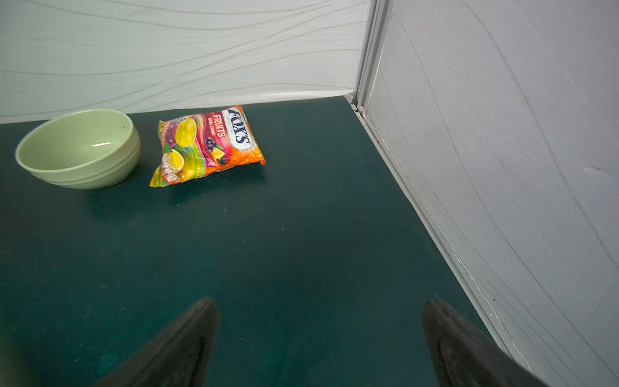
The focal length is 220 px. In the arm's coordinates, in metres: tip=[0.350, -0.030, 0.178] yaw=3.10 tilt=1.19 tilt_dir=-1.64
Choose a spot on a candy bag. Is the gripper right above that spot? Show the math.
Candy bag: at (207, 143)
Spot straight below the gripper: (306, 360)
Gap right in the picture ≈ -0.162 m
Gap up in the picture ≈ 0.241 m
Picture right, in the arm's axes = (cos(yaw), sin(yaw)) = (cos(3.10), sin(3.10)) = (-0.999, 0.042)
Picture up, in the arm's axes = (-sin(yaw), cos(yaw)) = (-0.042, -0.999)
Move = gap right · picture right + gap up · picture up = -0.162 · (-0.999, 0.042) + 0.241 · (-0.042, -0.999) = (0.152, -0.248) m
Target = tip + move = (0.350, -0.030) + (0.152, -0.248) = (0.502, -0.278) m
Length of the move = √(0.152² + (-0.248)²) = 0.291 m
Lined up (within 0.02 m)? 0.291 ≥ 0.02, so no
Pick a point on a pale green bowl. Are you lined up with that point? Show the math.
Pale green bowl: at (80, 151)
Spot straight below the gripper: (306, 360)
Gap right in the picture ≈ -0.338 m
Gap up in the picture ≈ 0.219 m
Picture right, in the arm's axes = (cos(yaw), sin(yaw)) = (cos(3.10), sin(3.10)) = (-0.999, 0.042)
Picture up, in the arm's axes = (-sin(yaw), cos(yaw)) = (-0.042, -0.999)
Move = gap right · picture right + gap up · picture up = -0.338 · (-0.999, 0.042) + 0.219 · (-0.042, -0.999) = (0.328, -0.233) m
Target = tip + move = (0.350, -0.030) + (0.328, -0.233) = (0.678, -0.263) m
Length of the move = √(0.328² + (-0.233)²) = 0.402 m
Lined up (within 0.02 m)? 0.402 ≥ 0.02, so no
